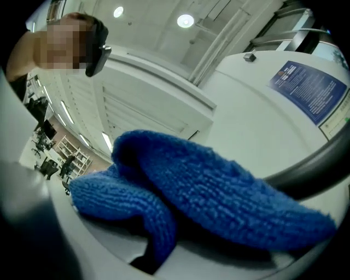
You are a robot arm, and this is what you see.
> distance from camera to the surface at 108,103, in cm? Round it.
About 135cm
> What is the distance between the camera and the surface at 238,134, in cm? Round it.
About 51cm
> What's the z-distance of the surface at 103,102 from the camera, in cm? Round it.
About 133cm
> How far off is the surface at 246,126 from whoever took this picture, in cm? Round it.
About 46cm
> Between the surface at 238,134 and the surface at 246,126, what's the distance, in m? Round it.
About 0.08m
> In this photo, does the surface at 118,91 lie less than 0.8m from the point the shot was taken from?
No
